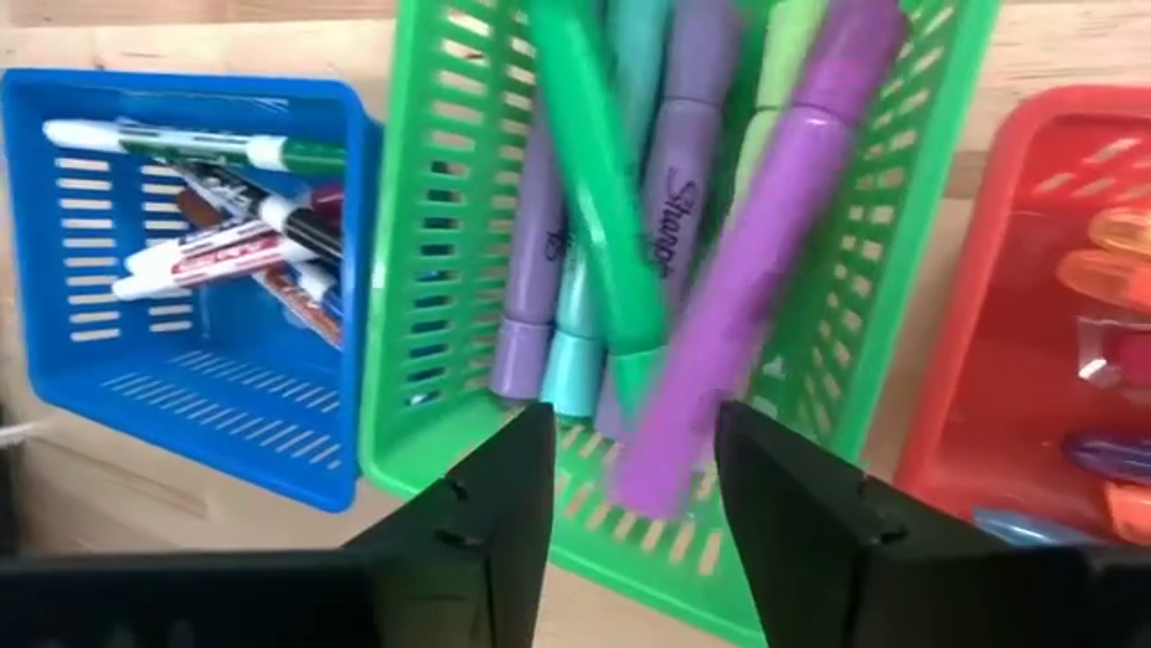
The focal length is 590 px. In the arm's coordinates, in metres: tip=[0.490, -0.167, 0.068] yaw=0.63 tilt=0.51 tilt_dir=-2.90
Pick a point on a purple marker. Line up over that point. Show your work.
Purple marker: at (738, 306)
Where the gripper would land: (679, 393)
Gap right in the image: about 0.010 m
Gap up in the image: about 0.019 m
Image right, in the arm's axes = (cos(yaw), sin(yaw)) = (cos(0.63), sin(0.63)) = (0.808, 0.589)
Image up, in the arm's axes = (-sin(yaw), cos(yaw)) = (-0.589, 0.808)
Move = gap right * image right + gap up * image up = 0.010 * (0.808, 0.589) + 0.019 * (-0.589, 0.808) = (-0.003, 0.021) m
New position = tip + move = (0.490, -0.167) + (-0.003, 0.021) = (0.487, -0.146) m
Length of the move = sqrt((-0.003)^2 + 0.021^2) = 0.021 m
Lined up already (within 0.02 m)? 0.021 >= 0.02, so no
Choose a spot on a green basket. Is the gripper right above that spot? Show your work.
Green basket: at (452, 270)
Where the gripper would land: (679, 393)
Gap right in the image: about -0.068 m
Gap up in the image: about 0.024 m
Image right, in the arm's axes = (cos(yaw), sin(yaw)) = (cos(0.63), sin(0.63)) = (0.808, 0.589)
Image up, in the arm's axes = (-sin(yaw), cos(yaw)) = (-0.589, 0.808)
Move = gap right * image right + gap up * image up = -0.068 * (0.808, 0.589) + 0.024 * (-0.589, 0.808) = (-0.069, -0.021) m
New position = tip + move = (0.490, -0.167) + (-0.069, -0.021) = (0.421, -0.188) m
Length of the move = sqrt((-0.069)^2 + (-0.021)^2) = 0.072 m
Lined up (within 0.02 m)? 0.072 >= 0.02, so no
